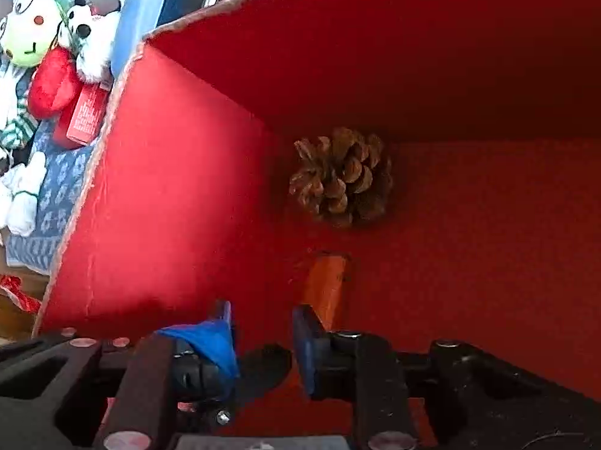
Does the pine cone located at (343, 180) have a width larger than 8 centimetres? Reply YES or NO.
NO
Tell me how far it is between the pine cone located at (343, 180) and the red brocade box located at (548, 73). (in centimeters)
10.3 centimetres
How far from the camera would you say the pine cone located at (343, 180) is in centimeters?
20.5 centimetres
